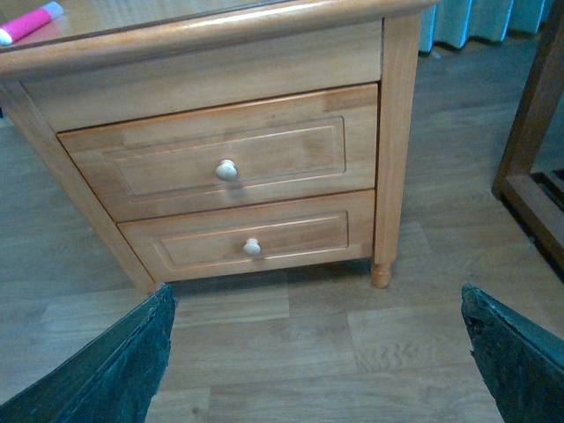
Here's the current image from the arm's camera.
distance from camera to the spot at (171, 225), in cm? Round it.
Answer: 51 cm.
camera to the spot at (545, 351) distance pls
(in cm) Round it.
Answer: 7 cm.
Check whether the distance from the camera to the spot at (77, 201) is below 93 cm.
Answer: Yes.
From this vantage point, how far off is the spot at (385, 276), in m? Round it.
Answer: 0.63 m.
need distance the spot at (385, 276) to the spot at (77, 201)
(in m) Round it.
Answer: 0.50 m.
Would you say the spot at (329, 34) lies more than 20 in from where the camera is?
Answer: No.
